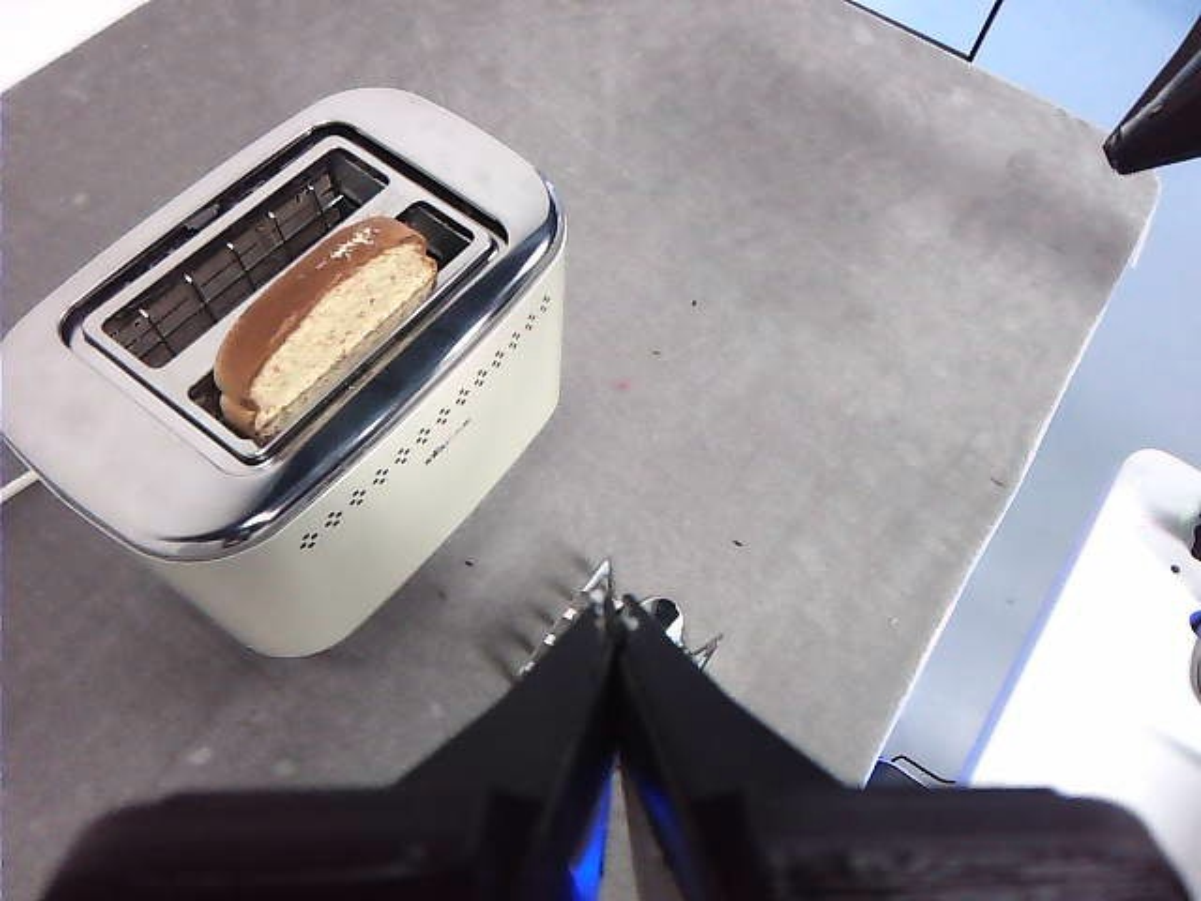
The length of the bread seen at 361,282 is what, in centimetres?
10.4 centimetres.
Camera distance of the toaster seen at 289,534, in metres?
0.347 metres.
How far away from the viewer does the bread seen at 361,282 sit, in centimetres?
33.6 centimetres.
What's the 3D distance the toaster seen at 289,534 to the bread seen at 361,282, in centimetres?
10.6 centimetres.
